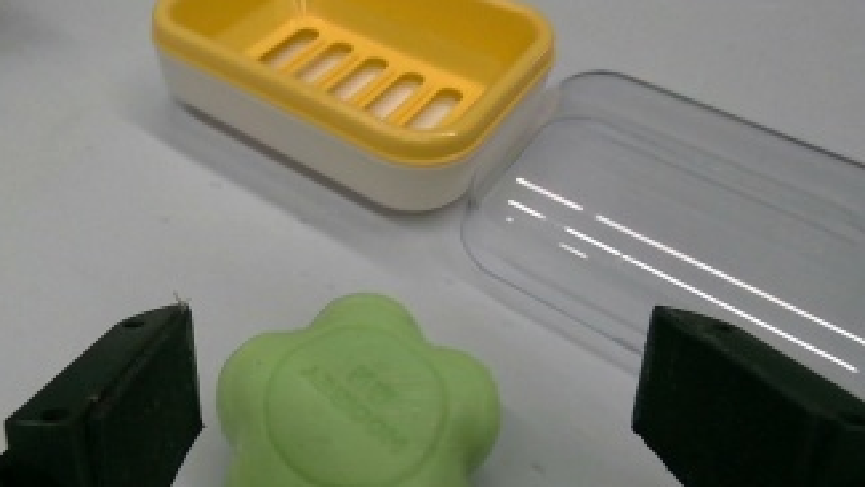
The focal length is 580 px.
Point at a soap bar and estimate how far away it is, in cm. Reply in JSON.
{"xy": [360, 408], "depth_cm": 11.9}
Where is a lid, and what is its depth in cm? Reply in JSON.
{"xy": [658, 203], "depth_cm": 20.3}
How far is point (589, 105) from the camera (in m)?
0.23
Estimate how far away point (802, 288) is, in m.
0.18
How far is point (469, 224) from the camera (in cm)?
19.6
